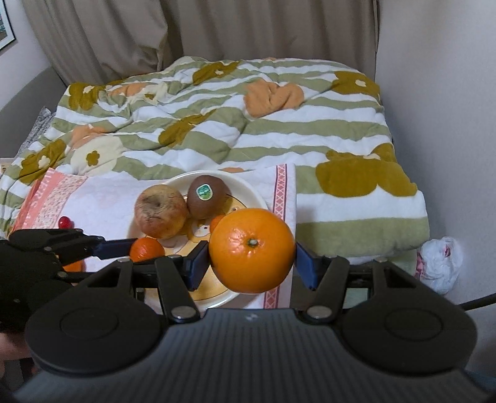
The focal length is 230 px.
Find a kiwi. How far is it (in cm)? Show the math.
Pixel: (207, 192)
Edges: (195, 219), (215, 176)
Size in pixels = √((215 − 195)² + (219 − 176)²) = 47 px
Real size ≈ 6.3 cm
Distance from the camera = focal length × real size ÷ size in pixels = 230 × 6.3 ÷ 47 = 30.8 cm
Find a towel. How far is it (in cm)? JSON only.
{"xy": [99, 205], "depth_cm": 37.2}
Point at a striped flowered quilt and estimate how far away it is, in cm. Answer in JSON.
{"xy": [228, 115], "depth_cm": 71.9}
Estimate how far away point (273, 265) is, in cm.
11.9
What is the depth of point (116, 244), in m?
0.19
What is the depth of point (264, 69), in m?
0.96
